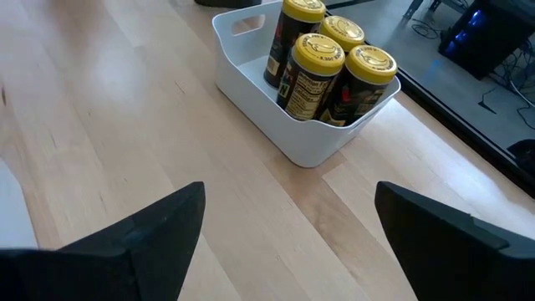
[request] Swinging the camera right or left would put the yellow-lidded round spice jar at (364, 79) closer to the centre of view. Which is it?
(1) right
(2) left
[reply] 1
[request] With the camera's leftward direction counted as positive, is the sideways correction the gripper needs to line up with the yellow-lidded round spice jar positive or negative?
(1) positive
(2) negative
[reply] 2
